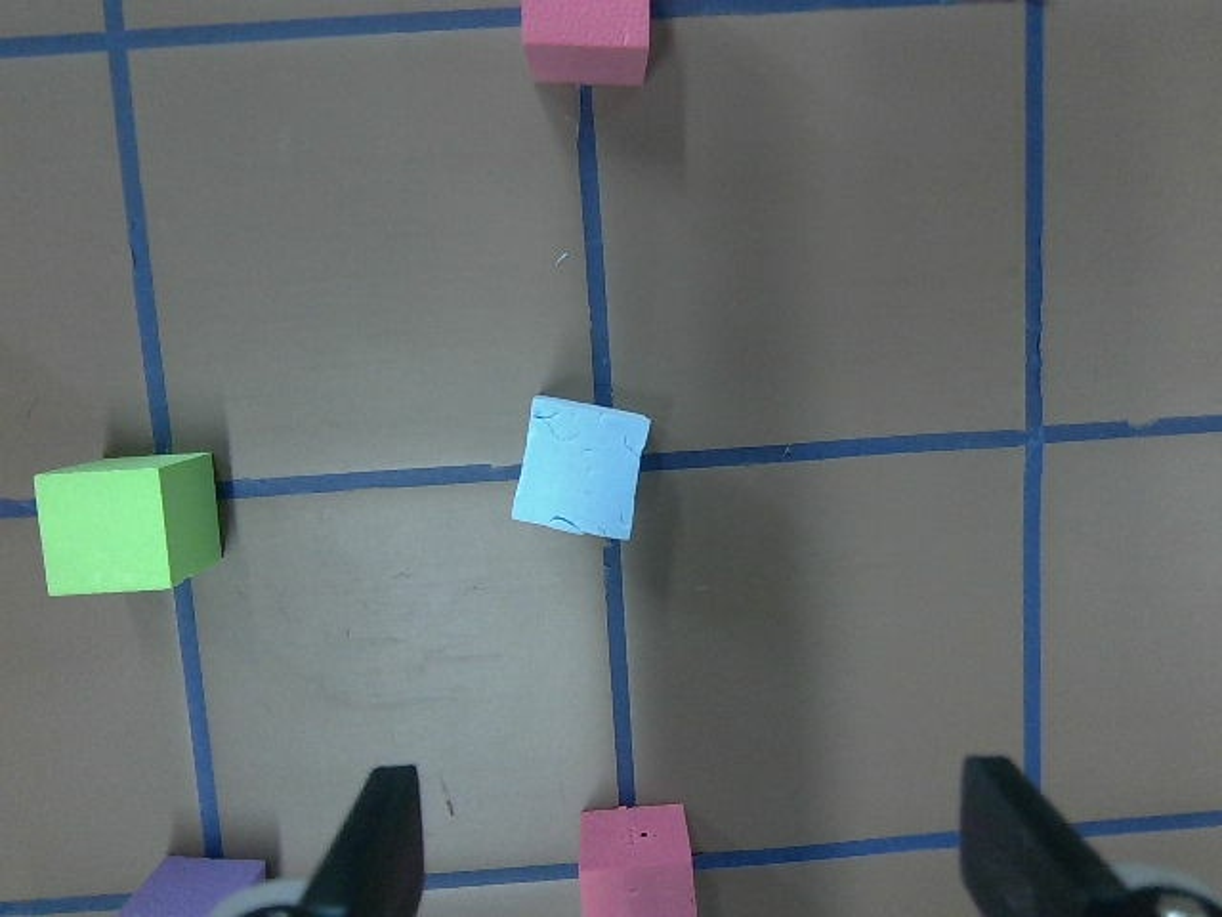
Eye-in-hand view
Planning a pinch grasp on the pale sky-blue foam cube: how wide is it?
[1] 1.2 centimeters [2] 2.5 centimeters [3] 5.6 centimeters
3
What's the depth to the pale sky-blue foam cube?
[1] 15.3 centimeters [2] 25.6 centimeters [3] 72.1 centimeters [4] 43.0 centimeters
4
